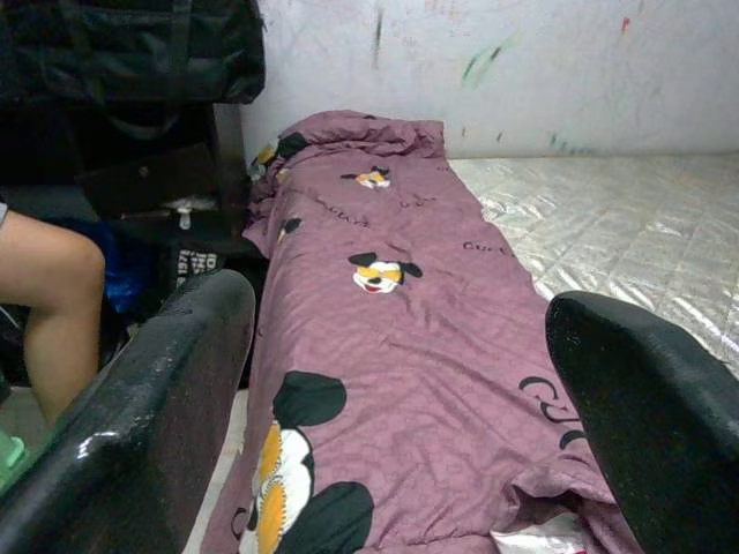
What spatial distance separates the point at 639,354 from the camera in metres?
0.070

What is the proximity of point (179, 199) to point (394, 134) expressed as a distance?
2.020 feet

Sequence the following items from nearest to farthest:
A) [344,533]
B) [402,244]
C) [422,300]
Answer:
1. [344,533]
2. [422,300]
3. [402,244]

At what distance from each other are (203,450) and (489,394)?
1.753ft

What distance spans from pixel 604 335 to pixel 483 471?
1.475 feet

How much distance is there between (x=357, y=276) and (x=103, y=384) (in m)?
0.759

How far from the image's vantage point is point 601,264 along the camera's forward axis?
2.983ft

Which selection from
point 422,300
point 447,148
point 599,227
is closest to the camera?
point 422,300

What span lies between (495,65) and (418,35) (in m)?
0.251

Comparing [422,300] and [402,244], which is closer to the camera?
[422,300]

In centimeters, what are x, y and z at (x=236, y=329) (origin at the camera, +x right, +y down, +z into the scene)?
(-2.6, 1.0, 9.0)

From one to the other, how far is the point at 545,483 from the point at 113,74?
972 millimetres

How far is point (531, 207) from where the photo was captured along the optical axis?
1157 millimetres

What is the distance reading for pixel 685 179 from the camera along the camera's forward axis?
53.95 inches

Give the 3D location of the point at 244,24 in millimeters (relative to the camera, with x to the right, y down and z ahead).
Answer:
(-255, -501, 933)

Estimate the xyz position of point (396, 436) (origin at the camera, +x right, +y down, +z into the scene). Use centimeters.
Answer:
(2.7, 17.5, 51.3)

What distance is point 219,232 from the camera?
45.22 inches

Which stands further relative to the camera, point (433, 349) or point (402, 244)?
point (402, 244)

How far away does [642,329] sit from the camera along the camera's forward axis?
73mm

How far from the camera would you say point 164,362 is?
0.209 feet

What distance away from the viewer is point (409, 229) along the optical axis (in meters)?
0.972

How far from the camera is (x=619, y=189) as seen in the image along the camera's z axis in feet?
4.189

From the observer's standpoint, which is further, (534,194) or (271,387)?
(534,194)
